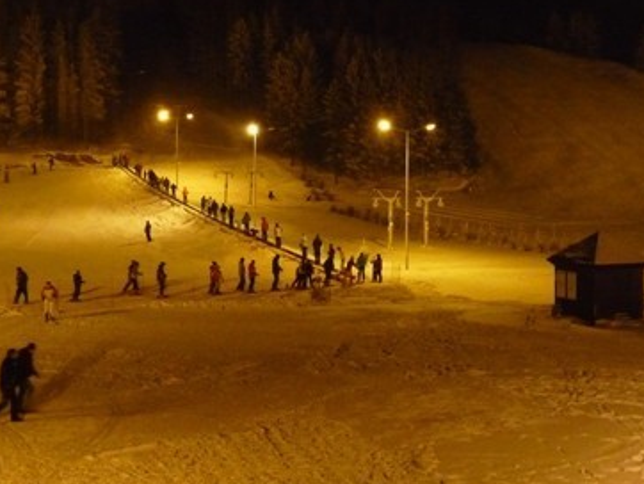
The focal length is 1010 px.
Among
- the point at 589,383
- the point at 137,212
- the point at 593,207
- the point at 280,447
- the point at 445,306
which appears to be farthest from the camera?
the point at 593,207

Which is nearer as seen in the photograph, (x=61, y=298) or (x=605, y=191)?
(x=61, y=298)

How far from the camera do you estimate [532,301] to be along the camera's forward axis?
3104 cm

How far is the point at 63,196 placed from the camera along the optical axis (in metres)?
56.9

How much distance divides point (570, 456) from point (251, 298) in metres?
17.7

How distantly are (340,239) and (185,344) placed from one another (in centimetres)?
2497

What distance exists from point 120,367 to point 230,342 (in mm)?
3477

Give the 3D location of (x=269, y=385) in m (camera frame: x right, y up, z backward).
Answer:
(-0.97, -2.64, -18.72)

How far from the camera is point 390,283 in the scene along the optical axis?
34256mm

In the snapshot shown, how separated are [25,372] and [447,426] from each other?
6689mm

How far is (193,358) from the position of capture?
2119 cm

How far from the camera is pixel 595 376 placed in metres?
19.5

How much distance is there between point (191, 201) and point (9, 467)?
1687 inches

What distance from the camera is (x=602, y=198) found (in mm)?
70740

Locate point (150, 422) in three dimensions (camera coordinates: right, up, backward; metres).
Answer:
(-2.70, -2.83, -15.95)

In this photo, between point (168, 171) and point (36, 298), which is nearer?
point (36, 298)

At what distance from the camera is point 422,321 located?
26.5 meters

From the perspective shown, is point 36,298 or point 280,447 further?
point 36,298

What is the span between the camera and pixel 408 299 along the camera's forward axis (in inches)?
1217

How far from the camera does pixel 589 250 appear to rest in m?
27.0

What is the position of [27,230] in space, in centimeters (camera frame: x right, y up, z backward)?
(-1347, 53, -4612)

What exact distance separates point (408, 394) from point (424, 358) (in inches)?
134

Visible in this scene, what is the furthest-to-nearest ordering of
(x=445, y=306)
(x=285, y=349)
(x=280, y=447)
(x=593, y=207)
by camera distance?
1. (x=593, y=207)
2. (x=445, y=306)
3. (x=285, y=349)
4. (x=280, y=447)
